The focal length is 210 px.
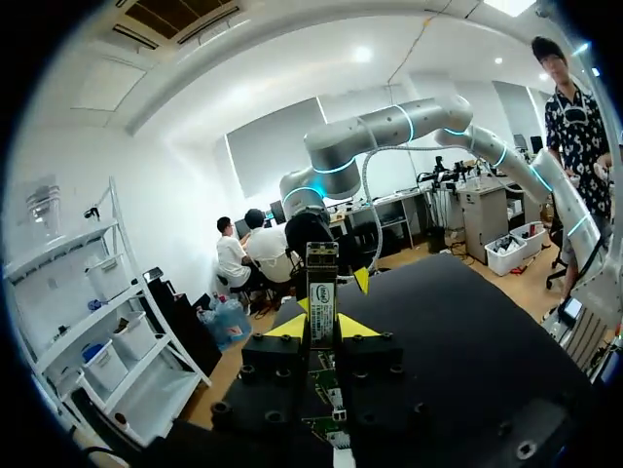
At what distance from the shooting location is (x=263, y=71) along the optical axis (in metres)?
1.65

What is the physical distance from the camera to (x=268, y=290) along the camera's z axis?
2.46 metres

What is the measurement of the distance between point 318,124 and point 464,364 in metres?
3.16

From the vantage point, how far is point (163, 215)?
1.84m

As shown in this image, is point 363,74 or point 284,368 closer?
point 284,368

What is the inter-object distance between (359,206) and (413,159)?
1.16m

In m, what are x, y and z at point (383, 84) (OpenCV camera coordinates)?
(0.986, -2.452, 2.472)

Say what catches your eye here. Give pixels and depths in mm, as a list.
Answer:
- optical module (321, 293): 102 mm

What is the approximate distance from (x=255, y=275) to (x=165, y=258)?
1.12 metres

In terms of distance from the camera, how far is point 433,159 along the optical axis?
8.536 ft

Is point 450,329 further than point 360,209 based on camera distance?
No

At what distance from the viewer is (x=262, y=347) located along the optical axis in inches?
2.96

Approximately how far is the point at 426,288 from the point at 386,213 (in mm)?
2317

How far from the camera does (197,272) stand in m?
2.19

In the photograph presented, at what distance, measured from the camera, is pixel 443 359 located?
30.2cm

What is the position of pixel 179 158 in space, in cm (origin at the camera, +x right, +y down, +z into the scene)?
(-199.7, -113.1, 222.6)

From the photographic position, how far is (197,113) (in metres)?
1.88
